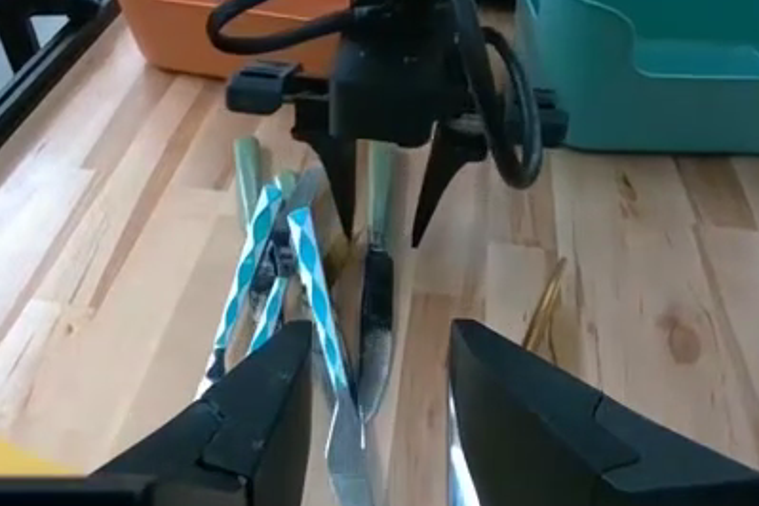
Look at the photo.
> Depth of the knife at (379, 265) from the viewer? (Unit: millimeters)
381 millimeters.
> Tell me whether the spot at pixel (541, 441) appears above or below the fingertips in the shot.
Below.
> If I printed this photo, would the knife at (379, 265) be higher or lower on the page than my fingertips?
Higher.
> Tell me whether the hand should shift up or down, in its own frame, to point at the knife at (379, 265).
Down.
